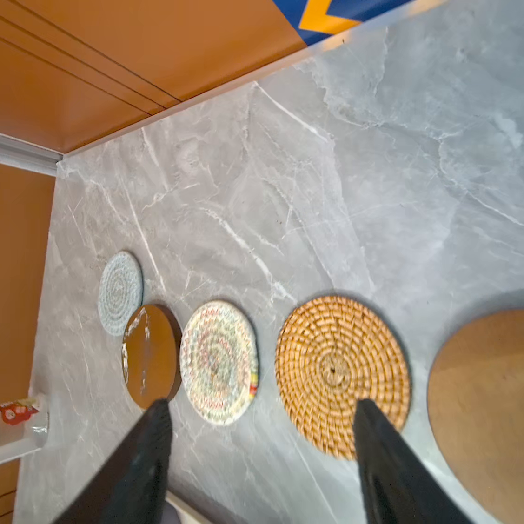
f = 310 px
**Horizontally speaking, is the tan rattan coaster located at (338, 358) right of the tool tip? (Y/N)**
Y.

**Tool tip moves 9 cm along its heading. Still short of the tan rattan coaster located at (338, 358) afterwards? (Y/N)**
Y.

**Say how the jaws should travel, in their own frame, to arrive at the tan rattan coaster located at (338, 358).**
Right: 5.5 cm, then down: 9.4 cm, then forward: 10.8 cm.

